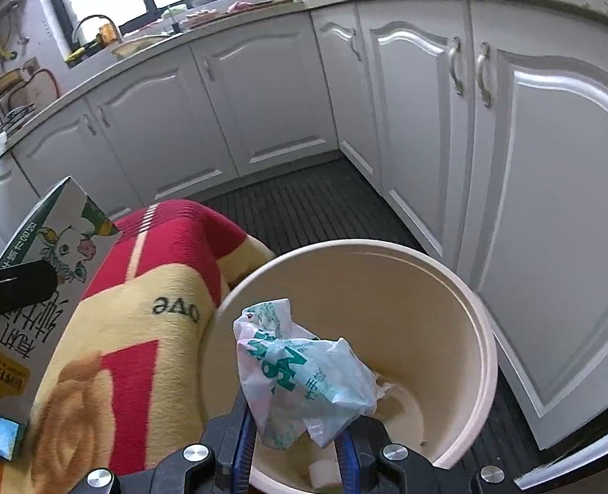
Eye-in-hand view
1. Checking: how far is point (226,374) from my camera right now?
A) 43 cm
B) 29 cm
B
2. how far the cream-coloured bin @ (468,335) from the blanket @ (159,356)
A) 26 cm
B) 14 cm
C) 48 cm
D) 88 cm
A
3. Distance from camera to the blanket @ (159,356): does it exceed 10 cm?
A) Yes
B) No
A
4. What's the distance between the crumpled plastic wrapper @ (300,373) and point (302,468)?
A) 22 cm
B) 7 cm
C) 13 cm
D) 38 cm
D
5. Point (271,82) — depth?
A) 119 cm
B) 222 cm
A
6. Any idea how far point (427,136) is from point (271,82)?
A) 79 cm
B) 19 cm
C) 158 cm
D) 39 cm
A
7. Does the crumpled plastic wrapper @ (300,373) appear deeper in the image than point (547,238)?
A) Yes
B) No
B
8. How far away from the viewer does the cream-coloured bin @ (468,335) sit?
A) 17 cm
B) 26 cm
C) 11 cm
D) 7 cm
B
